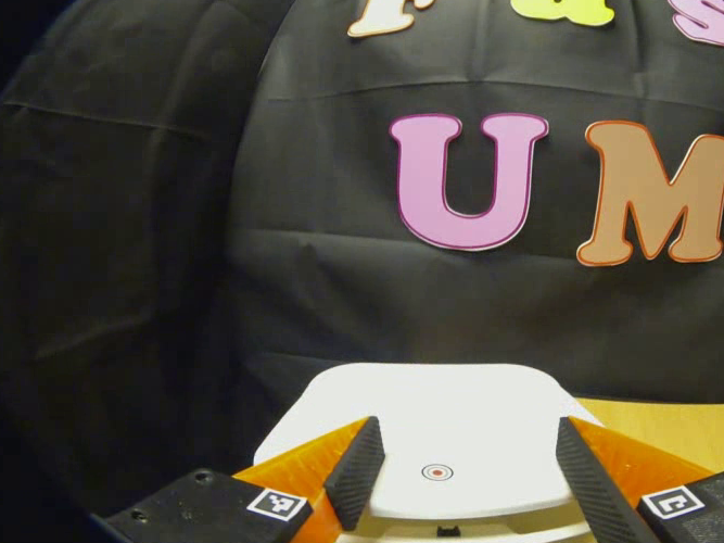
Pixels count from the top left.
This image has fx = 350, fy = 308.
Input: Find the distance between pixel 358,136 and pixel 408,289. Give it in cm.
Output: 38.4
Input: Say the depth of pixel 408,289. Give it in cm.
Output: 70.1
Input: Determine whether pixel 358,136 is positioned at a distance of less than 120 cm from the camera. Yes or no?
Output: Yes.
